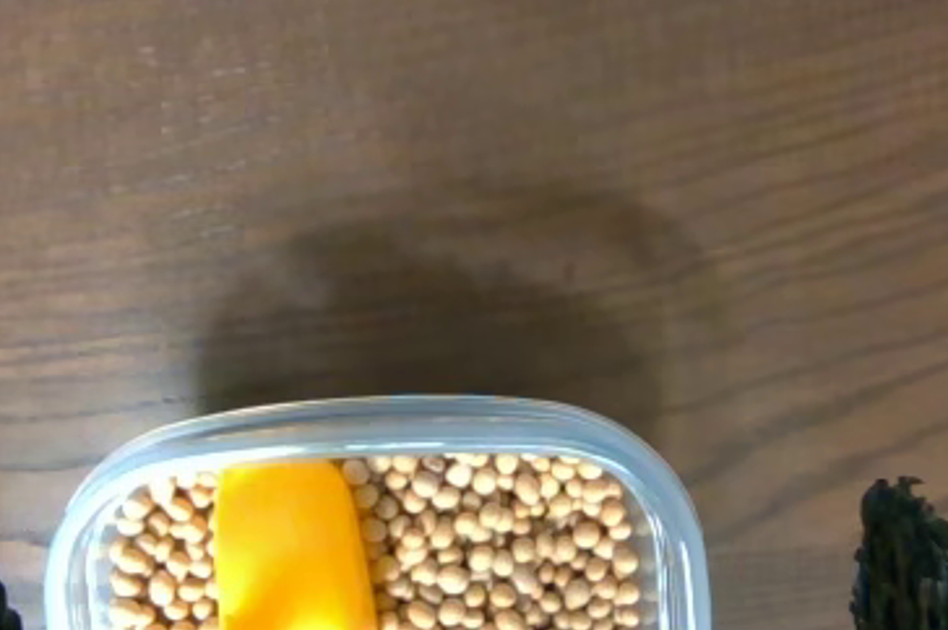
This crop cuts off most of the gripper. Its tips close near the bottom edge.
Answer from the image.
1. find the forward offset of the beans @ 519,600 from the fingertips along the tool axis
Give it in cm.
9.9
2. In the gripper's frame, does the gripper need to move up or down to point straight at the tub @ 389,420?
down
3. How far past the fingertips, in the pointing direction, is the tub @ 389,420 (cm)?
9.9
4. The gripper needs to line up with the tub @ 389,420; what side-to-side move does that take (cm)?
0.4 left
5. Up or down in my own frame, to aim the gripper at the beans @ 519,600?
down
